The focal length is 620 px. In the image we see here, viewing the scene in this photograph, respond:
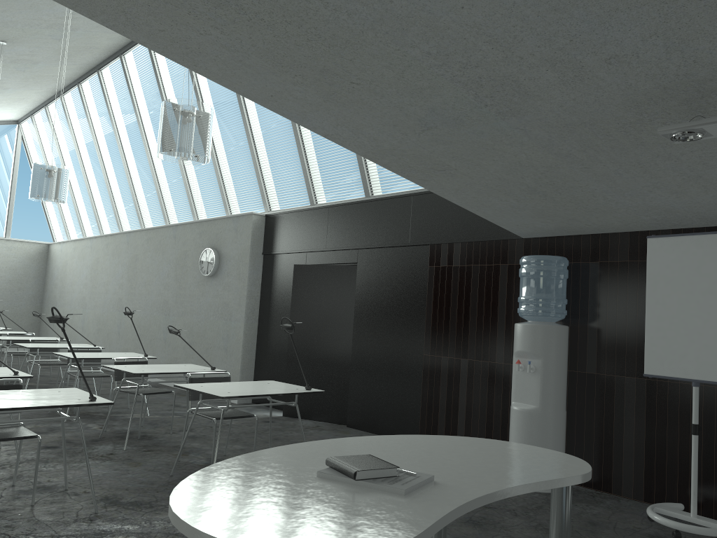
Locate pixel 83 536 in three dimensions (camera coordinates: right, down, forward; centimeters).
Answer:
(-147, 143, 332)

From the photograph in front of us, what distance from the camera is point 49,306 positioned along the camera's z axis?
14.1 meters

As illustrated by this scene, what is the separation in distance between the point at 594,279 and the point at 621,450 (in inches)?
51.5

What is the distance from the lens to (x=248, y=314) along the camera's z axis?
823 centimetres

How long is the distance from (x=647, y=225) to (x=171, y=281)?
734 centimetres

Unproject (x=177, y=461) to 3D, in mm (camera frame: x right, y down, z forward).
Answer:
(-1329, 1417, 4560)

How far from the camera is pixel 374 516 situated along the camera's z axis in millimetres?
1572

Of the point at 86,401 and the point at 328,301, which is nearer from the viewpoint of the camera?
the point at 86,401

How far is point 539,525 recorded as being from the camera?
3.91 metres

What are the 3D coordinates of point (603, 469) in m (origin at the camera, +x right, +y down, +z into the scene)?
(1.88, 1.53, 4.75)

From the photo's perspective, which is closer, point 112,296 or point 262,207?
point 262,207

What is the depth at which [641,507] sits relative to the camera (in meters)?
4.40

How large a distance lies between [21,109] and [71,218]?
2517mm

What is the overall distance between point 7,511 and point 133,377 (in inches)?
100

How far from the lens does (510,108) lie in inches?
124

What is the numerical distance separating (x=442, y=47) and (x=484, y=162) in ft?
4.21

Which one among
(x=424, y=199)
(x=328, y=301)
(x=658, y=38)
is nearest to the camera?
(x=658, y=38)

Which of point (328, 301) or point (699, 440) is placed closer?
point (699, 440)

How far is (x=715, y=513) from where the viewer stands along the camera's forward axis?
13.7 ft

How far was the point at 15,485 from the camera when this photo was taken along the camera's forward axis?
163 inches

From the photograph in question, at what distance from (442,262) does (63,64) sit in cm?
805

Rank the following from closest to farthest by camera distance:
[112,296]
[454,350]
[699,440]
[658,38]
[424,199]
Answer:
[658,38] < [699,440] < [454,350] < [424,199] < [112,296]

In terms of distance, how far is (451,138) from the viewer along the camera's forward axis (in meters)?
3.62
